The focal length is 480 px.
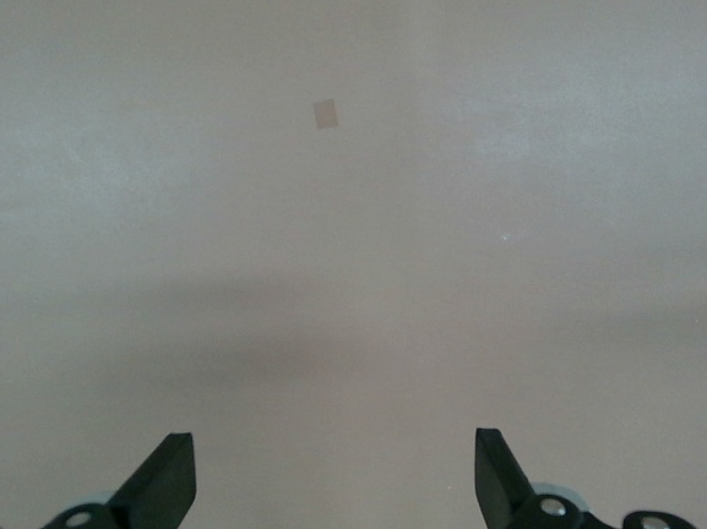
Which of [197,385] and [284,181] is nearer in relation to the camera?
[284,181]

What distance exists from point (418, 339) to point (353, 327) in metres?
0.078

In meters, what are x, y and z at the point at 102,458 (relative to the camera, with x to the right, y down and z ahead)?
(-0.317, 0.245, 0.606)

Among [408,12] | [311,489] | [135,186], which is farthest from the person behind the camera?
[311,489]

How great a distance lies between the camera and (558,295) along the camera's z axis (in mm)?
540

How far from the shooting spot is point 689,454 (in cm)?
56.0

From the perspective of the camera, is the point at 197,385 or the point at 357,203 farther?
the point at 197,385

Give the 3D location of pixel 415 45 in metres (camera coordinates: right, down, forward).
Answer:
(0.068, -0.236, 0.506)

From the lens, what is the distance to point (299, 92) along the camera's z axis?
0.522 meters

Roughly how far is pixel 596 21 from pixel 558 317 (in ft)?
1.069

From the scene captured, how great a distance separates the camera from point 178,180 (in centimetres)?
54.6

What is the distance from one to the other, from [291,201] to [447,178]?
179mm

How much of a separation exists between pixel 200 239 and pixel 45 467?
362 mm

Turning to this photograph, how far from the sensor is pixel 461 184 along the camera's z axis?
0.527m

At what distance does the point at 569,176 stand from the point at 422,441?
1.166 ft

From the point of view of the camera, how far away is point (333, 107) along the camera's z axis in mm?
522

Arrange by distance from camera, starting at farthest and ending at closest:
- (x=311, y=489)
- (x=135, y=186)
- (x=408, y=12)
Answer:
(x=311, y=489) > (x=135, y=186) > (x=408, y=12)

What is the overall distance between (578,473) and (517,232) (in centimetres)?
31.0

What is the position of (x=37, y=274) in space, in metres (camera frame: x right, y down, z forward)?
(-0.377, 0.012, 0.574)

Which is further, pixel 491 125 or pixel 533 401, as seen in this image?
pixel 533 401

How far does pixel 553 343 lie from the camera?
54.9 cm

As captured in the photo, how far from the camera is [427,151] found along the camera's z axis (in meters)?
0.524

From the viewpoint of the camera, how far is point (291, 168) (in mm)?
536
